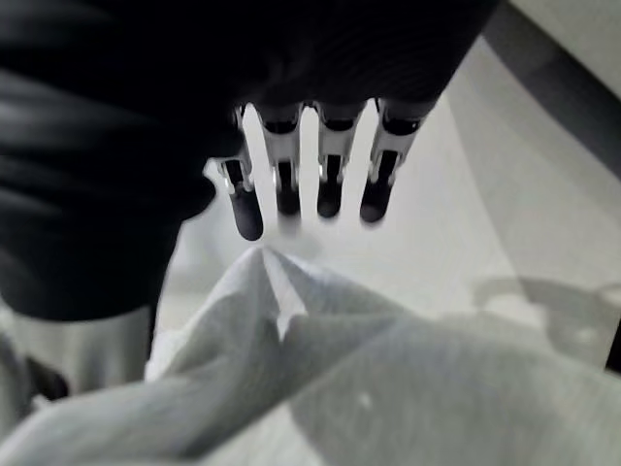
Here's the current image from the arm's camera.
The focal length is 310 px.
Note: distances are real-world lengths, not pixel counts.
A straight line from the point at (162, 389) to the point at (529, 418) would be 0.159 m long.
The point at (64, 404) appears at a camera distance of 0.099 m.
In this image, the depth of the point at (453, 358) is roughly 0.149 m.
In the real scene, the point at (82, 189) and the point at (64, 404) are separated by 0.071 m, point to point.
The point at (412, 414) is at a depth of 0.132 m.
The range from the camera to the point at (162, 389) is 0.106 m.
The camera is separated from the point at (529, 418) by 0.140 m.
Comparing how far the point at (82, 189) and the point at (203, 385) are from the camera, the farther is the point at (203, 385).
